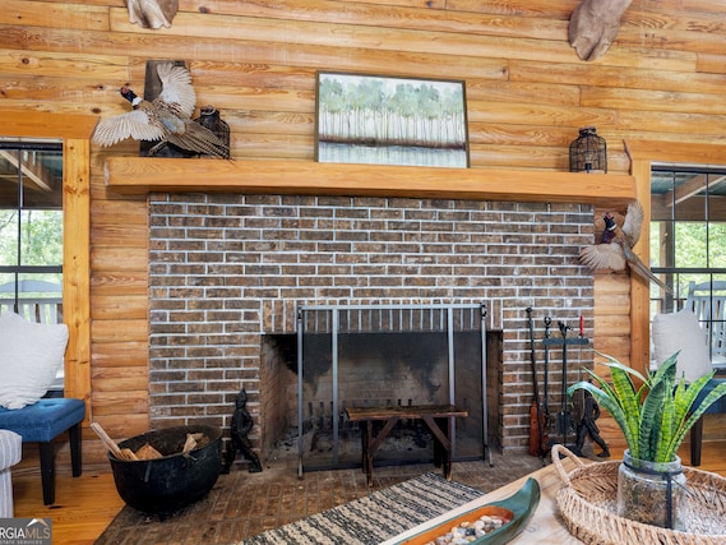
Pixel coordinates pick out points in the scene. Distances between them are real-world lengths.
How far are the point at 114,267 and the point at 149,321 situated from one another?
40 cm

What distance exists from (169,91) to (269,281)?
1227 millimetres

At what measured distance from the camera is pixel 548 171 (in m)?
2.83

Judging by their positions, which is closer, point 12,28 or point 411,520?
point 411,520

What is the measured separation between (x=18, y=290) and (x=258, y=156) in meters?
1.68

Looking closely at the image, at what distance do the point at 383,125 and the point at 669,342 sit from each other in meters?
2.37

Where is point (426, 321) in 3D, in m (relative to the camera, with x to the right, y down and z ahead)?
(0.41, 0.31, 2.83)

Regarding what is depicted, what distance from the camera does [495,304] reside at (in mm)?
2886

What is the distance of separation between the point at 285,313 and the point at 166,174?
102 centimetres

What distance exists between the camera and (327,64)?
2858mm

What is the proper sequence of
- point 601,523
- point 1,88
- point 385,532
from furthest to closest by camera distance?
point 1,88 > point 385,532 > point 601,523

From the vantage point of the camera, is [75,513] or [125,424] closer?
[75,513]

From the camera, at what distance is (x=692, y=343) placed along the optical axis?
9.67ft

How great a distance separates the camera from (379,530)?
2.00 m

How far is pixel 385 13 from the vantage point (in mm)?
2895

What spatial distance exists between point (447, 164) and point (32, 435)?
271cm

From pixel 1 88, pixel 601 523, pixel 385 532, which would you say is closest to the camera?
pixel 601 523

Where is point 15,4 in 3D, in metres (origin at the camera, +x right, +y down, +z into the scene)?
(-2.04, -1.58, 2.71)

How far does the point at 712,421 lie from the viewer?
3.32m

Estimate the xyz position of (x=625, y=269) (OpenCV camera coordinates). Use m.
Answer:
(1.84, -0.02, 3.06)

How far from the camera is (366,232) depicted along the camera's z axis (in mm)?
2804

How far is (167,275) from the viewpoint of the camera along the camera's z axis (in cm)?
269
